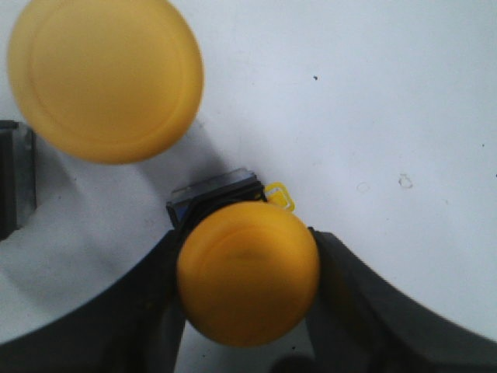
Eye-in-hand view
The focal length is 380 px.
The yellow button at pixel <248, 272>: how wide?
~3.8 centimetres.
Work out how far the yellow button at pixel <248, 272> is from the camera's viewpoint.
~9.8 centimetres.
